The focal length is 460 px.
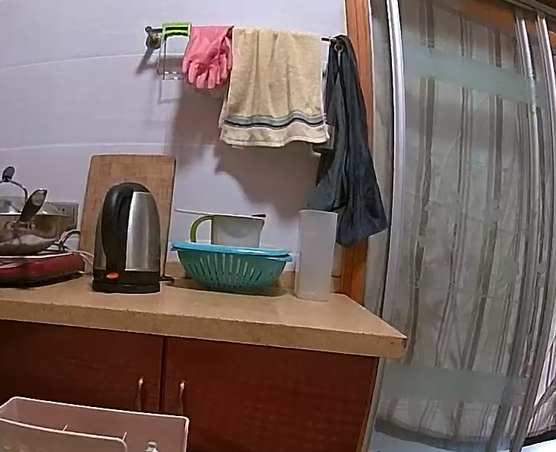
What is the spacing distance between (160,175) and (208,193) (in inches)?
5.79

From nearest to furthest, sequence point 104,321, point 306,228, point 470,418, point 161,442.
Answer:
point 161,442, point 104,321, point 306,228, point 470,418

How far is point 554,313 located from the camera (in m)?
1.510

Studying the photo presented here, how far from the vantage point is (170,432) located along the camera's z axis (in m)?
0.405

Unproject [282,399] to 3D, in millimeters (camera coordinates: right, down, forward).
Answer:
(15, 295, 758)

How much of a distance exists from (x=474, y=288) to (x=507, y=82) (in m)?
0.842

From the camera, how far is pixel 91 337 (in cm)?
73.7

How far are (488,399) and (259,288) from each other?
1.127m

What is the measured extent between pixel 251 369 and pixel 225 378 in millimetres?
48

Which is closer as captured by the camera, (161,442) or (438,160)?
(161,442)

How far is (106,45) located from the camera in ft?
4.348

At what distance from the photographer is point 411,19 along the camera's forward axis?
5.442 ft

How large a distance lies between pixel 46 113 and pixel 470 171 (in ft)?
4.874

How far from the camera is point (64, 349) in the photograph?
28.87 inches

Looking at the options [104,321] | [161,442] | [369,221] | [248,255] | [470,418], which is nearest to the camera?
[161,442]

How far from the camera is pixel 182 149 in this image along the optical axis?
1.329 metres

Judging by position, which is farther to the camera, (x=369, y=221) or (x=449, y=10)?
(x=449, y=10)

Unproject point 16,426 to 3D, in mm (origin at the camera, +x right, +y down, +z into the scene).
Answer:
(-233, 176, 335)

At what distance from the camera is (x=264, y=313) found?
0.835 m

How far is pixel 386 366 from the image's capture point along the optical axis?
5.222ft

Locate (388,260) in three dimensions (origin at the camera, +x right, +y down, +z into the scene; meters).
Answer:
(0.358, 0.097, 1.459)

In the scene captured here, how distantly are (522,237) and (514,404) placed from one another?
624mm
